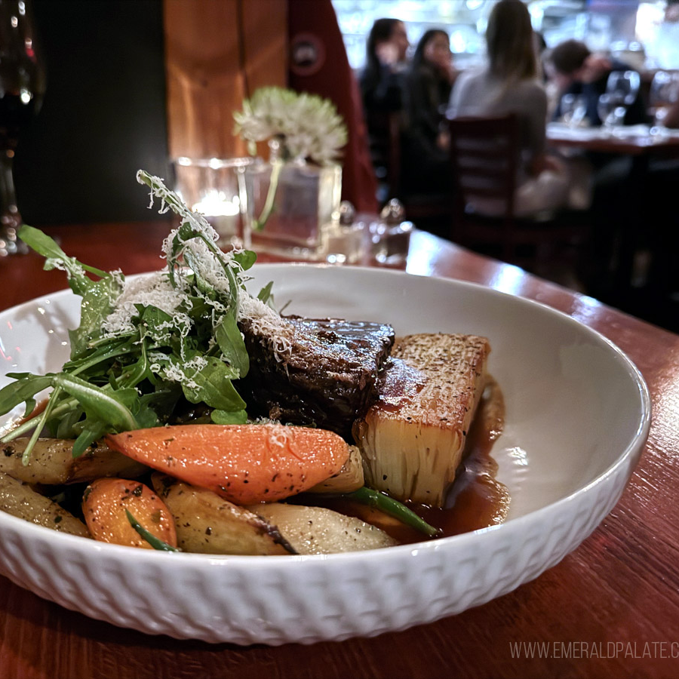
measured depth of the clear glass vase (cm): 63.6
camera range to the roasted carrot at [238, 457] (cm): 24.0
the green salad garnish range from camera (cm): 29.8
true distance the green salad garnish at [140, 339] to the roasted carrot at [238, 457] (cm): 8.1
